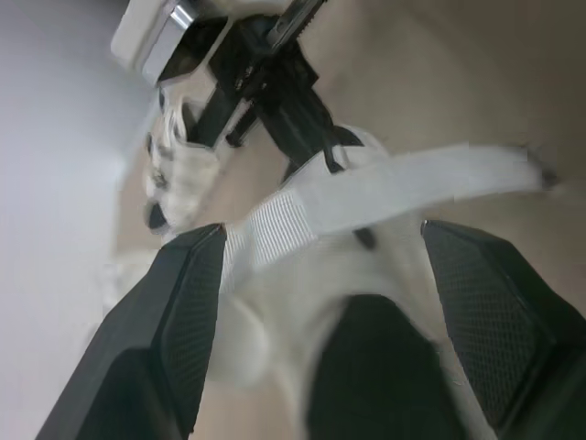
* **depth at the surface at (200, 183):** 383 millimeters
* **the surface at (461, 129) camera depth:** 167 millimeters
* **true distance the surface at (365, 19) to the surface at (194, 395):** 267 millimeters
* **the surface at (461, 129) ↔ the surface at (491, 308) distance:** 119 millimeters
